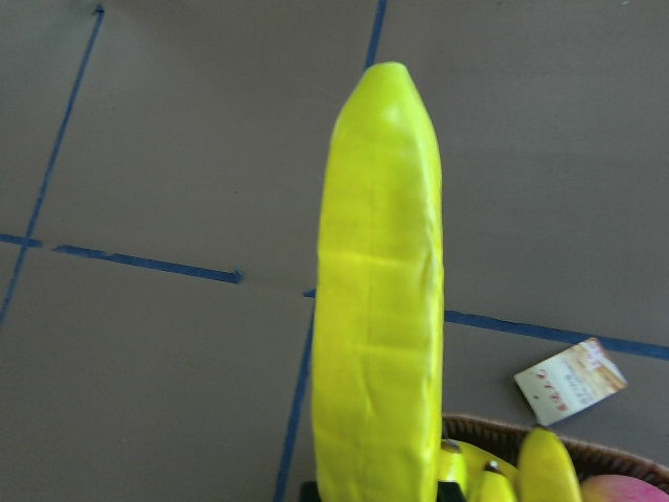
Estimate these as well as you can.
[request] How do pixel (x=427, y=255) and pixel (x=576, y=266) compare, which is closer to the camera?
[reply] pixel (x=427, y=255)
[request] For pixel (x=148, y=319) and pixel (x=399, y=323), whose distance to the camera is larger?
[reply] pixel (x=148, y=319)
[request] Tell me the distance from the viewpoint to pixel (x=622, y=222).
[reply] 403 mm
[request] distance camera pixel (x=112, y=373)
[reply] 515 mm
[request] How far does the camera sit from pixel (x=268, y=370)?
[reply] 463 mm
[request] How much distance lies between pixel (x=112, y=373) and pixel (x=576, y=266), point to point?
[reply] 469 mm
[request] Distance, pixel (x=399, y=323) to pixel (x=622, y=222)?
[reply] 371 mm
